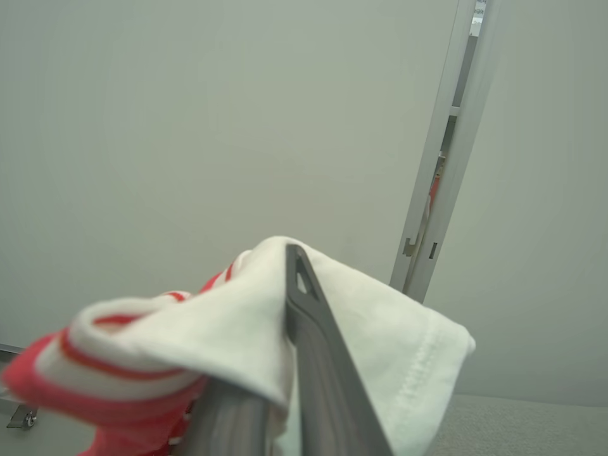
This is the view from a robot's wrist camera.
Estimate the camera's range to the spot at (361, 200). Answer in millimetres.
around 633 millimeters

Estimate the camera's range to the spot at (21, 417). Answer in millimetres.
around 576 millimeters

Estimate the camera's range to the spot at (71, 22). Answer in millimetres.
around 517 millimeters

Estimate the camera's range to the spot at (563, 68). Answer in millimetres.
around 571 millimeters

